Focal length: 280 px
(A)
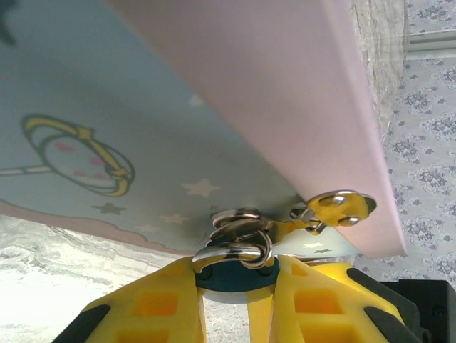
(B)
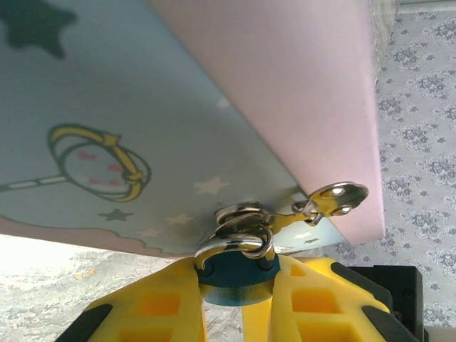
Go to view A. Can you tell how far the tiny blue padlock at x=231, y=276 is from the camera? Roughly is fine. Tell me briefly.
Along the camera's viewing axis, the tiny blue padlock at x=231, y=276 is 80 millimetres out.
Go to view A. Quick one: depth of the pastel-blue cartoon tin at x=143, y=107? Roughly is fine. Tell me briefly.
The estimated depth of the pastel-blue cartoon tin at x=143, y=107 from the camera is 41 millimetres.
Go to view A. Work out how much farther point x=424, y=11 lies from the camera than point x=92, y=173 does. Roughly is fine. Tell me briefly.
The front-to-back separation from point x=92, y=173 back to point x=424, y=11 is 511 millimetres.
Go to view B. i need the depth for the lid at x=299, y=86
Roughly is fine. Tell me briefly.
The distance from the camera to the lid at x=299, y=86 is 39 millimetres.
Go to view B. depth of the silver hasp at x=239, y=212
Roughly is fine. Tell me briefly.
The silver hasp at x=239, y=212 appears at a camera distance of 69 millimetres.
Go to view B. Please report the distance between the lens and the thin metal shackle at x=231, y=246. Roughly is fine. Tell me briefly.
Looking through the camera, the thin metal shackle at x=231, y=246 is about 69 millimetres away.
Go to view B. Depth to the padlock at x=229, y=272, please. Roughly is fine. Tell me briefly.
From the lens, the padlock at x=229, y=272 is about 78 millimetres away.
